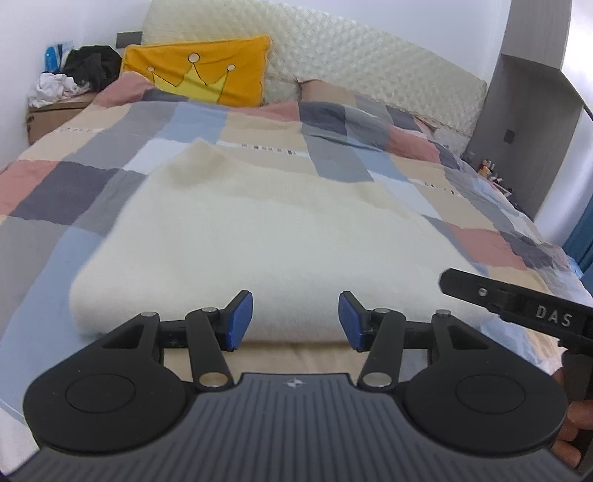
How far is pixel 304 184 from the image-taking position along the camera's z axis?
0.484 m

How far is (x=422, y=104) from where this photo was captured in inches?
47.17

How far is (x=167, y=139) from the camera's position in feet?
2.026

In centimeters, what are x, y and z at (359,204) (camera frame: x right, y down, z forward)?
(11.0, -5.3, 47.6)

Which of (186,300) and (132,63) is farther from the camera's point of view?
(132,63)

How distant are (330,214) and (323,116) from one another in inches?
25.01

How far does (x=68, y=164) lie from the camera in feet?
1.402

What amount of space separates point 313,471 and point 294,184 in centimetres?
45.6

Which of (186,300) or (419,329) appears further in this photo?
(186,300)

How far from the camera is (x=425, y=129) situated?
118.9 cm

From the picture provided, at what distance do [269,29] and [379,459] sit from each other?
134.4 cm

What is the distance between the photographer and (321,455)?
0.039 m

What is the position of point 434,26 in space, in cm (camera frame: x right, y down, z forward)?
(72.8, -109.8, 102.5)

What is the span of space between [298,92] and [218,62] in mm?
389

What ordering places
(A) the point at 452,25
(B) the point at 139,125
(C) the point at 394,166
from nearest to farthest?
(B) the point at 139,125
(C) the point at 394,166
(A) the point at 452,25

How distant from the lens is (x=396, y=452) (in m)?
0.038

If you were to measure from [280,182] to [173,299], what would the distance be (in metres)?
0.297

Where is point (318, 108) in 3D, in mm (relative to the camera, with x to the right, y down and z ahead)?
(81, -453, 933)

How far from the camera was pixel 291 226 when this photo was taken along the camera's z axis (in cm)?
36.7

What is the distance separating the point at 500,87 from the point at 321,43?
3.585 ft

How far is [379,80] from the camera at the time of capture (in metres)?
1.135

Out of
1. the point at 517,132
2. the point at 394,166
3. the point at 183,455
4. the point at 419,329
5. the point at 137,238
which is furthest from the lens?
the point at 517,132

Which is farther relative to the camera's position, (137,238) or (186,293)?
(137,238)
